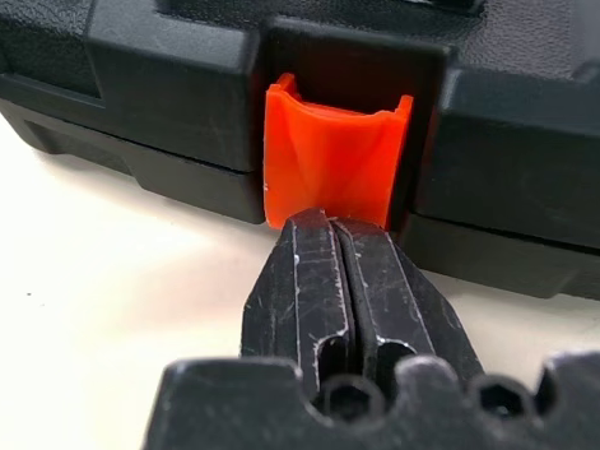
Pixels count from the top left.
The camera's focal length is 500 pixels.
distance from point (446, 217) to point (222, 348) (cm): 6
point (452, 223) depth (cm): 10
point (54, 301) → point (533, 4) length (cm): 13
point (533, 4) depth from viewpoint (cm): 9
distance between point (452, 223) and point (238, 241) (cm): 6
depth to point (222, 348) (cm): 12
point (238, 241) distance from viewpoint (cm): 13
